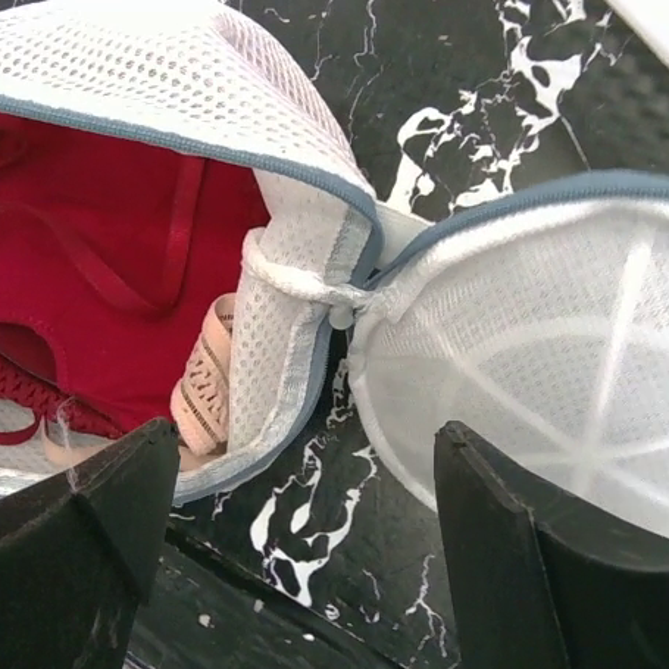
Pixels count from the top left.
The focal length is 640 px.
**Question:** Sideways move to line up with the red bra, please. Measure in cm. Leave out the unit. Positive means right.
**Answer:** -8.9

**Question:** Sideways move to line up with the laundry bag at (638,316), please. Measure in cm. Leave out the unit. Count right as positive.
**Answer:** 8.1

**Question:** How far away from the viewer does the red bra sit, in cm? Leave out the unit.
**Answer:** 20.3

